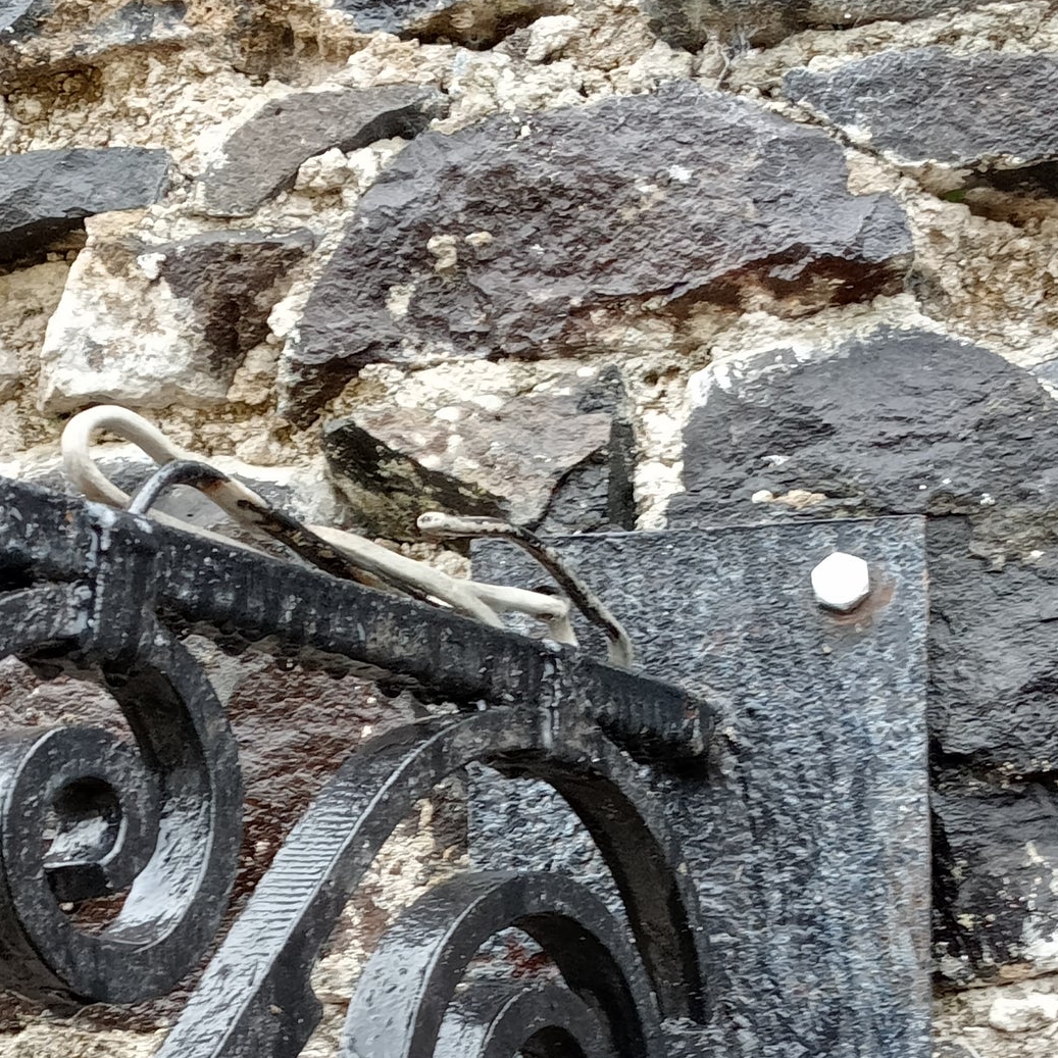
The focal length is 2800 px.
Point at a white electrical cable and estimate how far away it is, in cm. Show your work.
Pixel: (293, 527)
Edges: (66, 434), (575, 641)
Apparent size = sqrt((575 - 66)^2 + (641 - 434)^2) = 549 px
True size ≈ 13.9 cm
Distance from the camera = focal length * true size / apparent size = 2800 * 13.9 / 549 = 70.9 cm
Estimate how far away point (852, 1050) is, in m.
0.816
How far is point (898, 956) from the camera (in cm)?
81.5
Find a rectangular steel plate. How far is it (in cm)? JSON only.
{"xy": [793, 929], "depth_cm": 82.6}
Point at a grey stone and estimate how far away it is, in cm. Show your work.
Pixel: (583, 231)
Edges: (318, 283), (889, 201)
Apparent size = sqrt((889 - 318)^2 + (283 - 201)^2) = 577 px
True size ≈ 18.4 cm
Distance from the camera = focal length * true size / apparent size = 2800 * 18.4 / 577 = 89.3 cm
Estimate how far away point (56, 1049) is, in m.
0.888
